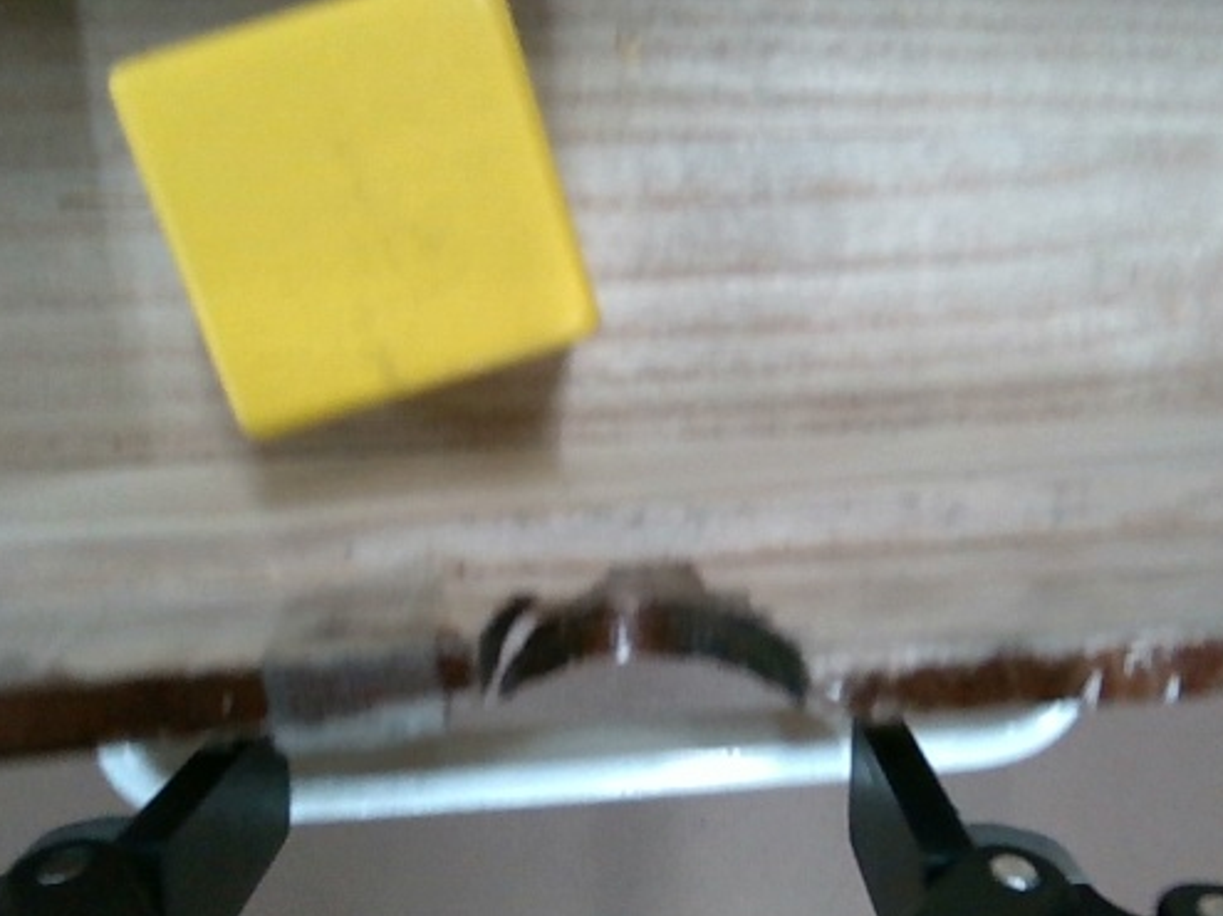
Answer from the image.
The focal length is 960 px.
**How wide is the yellow block, for grasping purposes in inches?**
1.9 in

